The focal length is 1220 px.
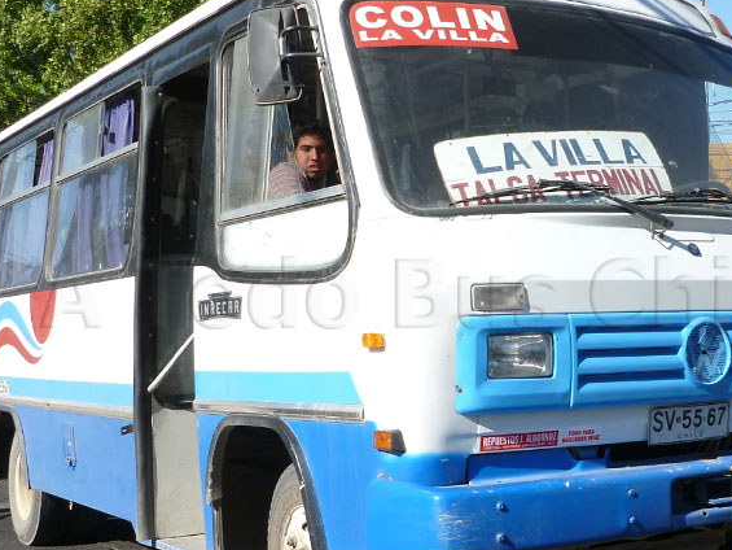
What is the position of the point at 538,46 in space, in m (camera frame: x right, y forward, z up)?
(0.69, 4.86, 0.91)

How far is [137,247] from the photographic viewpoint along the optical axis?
20.2 feet

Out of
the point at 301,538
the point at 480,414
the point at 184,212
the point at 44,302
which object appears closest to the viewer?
the point at 480,414

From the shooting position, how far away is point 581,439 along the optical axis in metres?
4.27

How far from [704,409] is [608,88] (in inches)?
53.3

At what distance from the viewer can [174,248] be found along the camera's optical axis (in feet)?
20.8

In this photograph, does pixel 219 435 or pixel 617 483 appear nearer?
pixel 617 483

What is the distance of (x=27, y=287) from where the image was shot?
8102mm

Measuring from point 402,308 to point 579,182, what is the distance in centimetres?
92

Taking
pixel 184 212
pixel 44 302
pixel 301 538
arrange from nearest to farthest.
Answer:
pixel 301 538
pixel 184 212
pixel 44 302

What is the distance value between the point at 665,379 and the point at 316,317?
1.30 metres

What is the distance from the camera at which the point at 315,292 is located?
4563 mm

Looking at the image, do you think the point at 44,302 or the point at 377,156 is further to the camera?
the point at 44,302

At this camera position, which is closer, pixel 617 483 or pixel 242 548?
pixel 617 483

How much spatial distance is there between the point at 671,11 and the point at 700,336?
1.74 m

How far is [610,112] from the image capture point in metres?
4.89

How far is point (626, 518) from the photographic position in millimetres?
4134

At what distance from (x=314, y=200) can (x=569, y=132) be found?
1028 millimetres

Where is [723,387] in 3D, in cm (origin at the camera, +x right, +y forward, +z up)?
(133, 450, -42)

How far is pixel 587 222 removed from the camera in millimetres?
4390

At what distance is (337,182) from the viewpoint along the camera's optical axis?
4.56 metres

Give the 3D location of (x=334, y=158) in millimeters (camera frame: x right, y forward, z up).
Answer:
(-116, 4584, 433)

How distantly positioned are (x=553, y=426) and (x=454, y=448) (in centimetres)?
39
